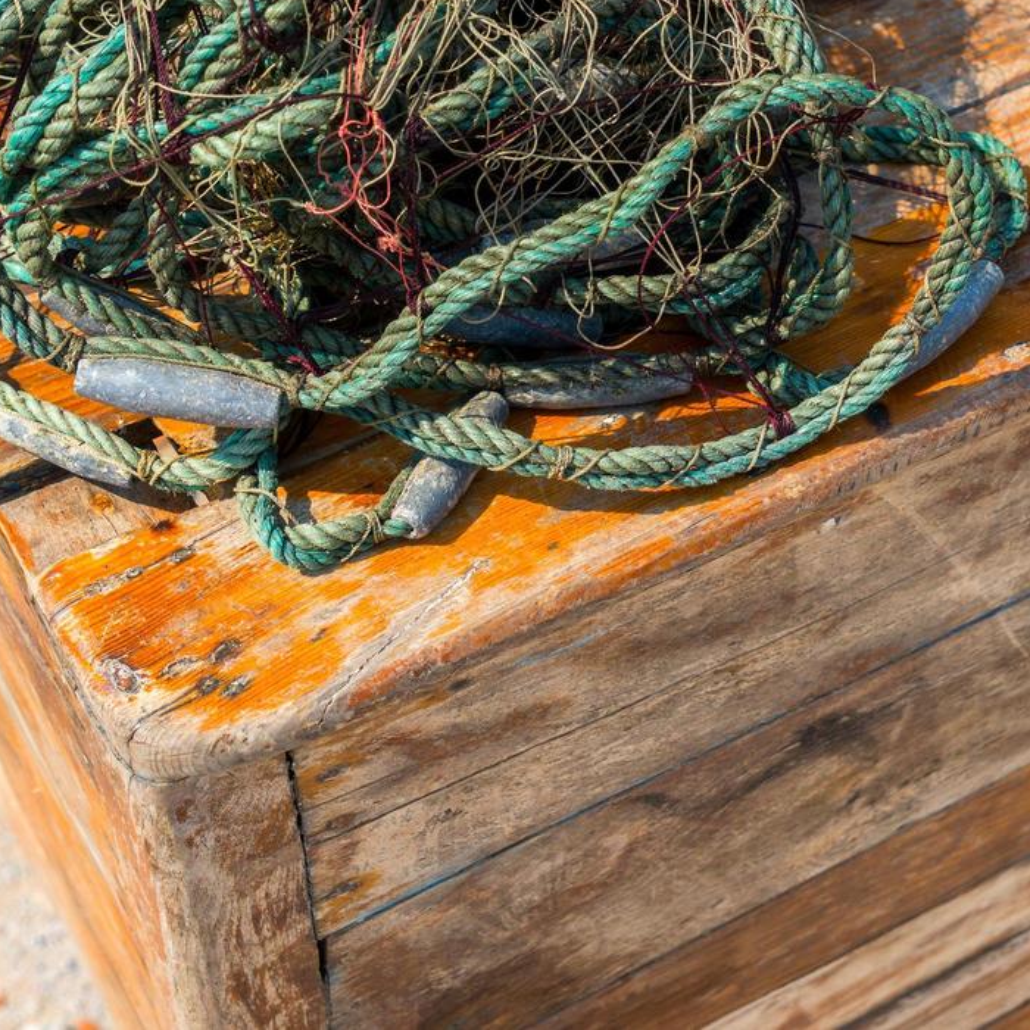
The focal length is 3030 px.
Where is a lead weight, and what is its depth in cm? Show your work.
Pixel: (178, 390)
Endpoints: (80, 371), (281, 409)
Size in pixels = sqrt((281 - 80)**2 + (409 - 371)**2) = 205 px
True size ~ 5.7 cm
Distance from the camera = focal length * true size / size in pixels = 3030 * 5.7 / 205 = 84.2 cm
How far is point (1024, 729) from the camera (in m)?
1.033
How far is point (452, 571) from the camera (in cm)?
84.8
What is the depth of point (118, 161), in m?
0.866
